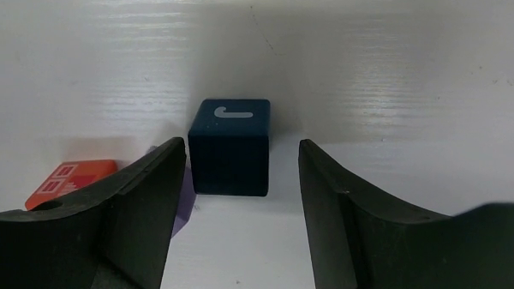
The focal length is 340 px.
Input: Suppose the left side of the image were blacked out. Would the labelled orange-red block at [71, 176] be hidden?
Options: no | yes
Output: yes
Input: An arrow in the image starts at the labelled orange-red block at [71, 176] and ends at the purple block at [183, 213]. Ignoring vertical movement, which way does it point, left or right?
Options: left | right
Output: right
Input: If fog creeps into the image from the bottom edge, which of the dark blue wood block at [230, 130] or the purple block at [183, 213] is swallowed first?
Options: the purple block | the dark blue wood block
Output: the purple block
